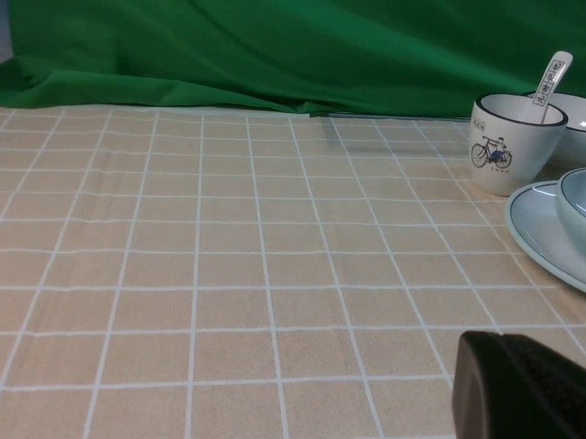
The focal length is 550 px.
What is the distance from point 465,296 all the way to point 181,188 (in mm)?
237

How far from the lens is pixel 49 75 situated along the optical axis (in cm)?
58.0

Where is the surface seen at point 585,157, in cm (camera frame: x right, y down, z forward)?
(27.5, -5.8, 52.4)

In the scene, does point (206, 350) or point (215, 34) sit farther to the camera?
point (215, 34)

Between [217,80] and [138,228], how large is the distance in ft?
0.878

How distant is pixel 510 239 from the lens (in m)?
0.437

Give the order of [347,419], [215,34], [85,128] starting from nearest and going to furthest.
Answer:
[347,419] → [85,128] → [215,34]

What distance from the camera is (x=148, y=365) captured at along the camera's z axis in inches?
11.61

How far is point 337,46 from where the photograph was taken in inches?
23.88

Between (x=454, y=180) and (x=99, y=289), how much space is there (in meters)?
0.331

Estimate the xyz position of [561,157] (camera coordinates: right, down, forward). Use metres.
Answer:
(0.257, -0.059, 0.532)

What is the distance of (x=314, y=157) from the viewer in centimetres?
53.1

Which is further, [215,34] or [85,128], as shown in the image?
[215,34]

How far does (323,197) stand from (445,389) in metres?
0.208

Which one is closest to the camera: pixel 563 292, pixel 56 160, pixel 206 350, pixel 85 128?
pixel 206 350

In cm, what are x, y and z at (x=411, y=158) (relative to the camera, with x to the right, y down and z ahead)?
(11.7, -6.0, 54.8)

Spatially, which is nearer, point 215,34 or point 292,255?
point 292,255

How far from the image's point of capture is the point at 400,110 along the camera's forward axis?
644 mm

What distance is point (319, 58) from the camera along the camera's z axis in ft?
2.006

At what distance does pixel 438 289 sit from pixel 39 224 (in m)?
0.283

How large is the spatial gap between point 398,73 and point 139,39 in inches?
11.26

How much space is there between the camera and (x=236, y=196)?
0.454m

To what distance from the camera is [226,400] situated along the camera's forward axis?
28.0 centimetres
